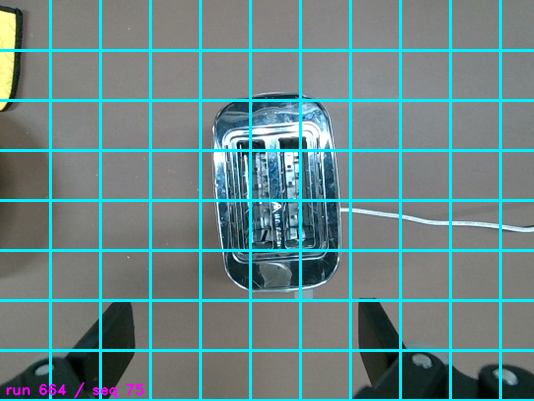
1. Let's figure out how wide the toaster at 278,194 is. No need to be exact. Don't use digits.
One hundred fifty-four millimetres
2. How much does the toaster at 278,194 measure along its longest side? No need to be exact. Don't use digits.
Two hundred forty-seven millimetres
